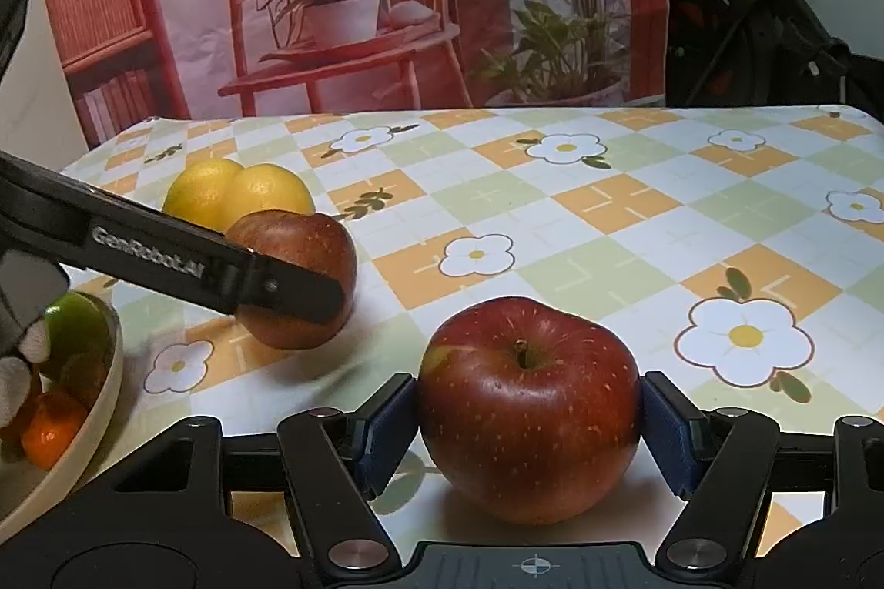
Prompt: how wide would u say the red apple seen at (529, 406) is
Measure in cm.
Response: 5.0 cm.

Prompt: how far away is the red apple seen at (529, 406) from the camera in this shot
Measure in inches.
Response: 4.6 in.

